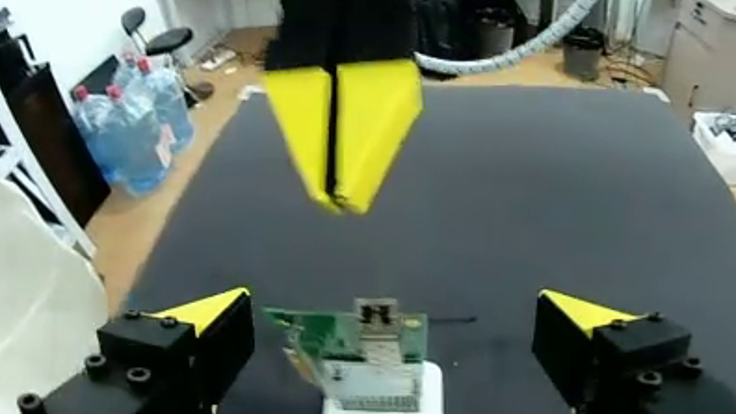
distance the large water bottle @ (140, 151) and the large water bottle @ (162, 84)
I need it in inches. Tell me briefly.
I'd say 13.3 in.
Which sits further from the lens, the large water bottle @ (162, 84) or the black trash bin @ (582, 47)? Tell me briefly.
The black trash bin sits farther back.
